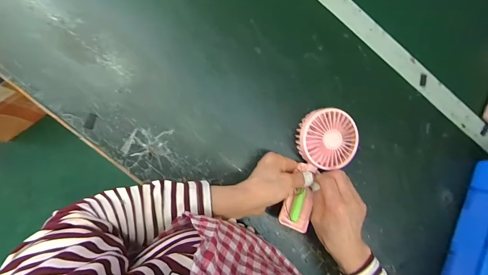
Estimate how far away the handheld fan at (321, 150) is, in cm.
43.3
